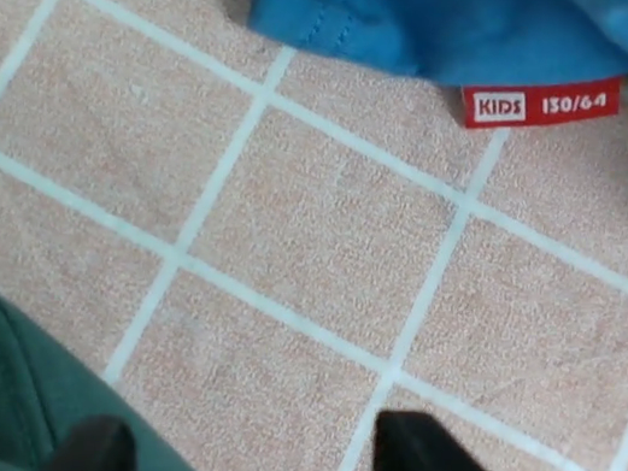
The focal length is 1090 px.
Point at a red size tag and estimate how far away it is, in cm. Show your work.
Location: (497, 104)
Edge pixels: (465, 109), (619, 99)
Span in pixels = √((619 - 465)² + (109 - 99)²) = 154 px
True span ≈ 3.0 cm
Depth = focal length × true span / span in pixels = 1090 × 3.0 / 154 = 21.2 cm
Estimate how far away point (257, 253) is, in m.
0.214
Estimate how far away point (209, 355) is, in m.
0.207
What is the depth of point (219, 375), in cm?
20.6
